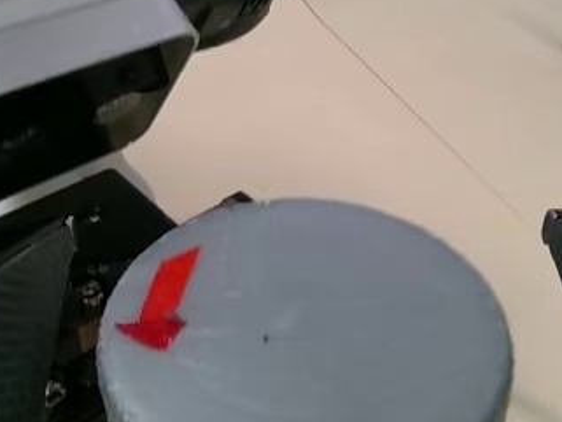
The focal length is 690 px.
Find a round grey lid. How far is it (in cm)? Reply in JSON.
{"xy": [317, 403], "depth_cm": 7.1}
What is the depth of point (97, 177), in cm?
13.8
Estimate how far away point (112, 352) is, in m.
0.082
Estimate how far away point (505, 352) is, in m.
0.083
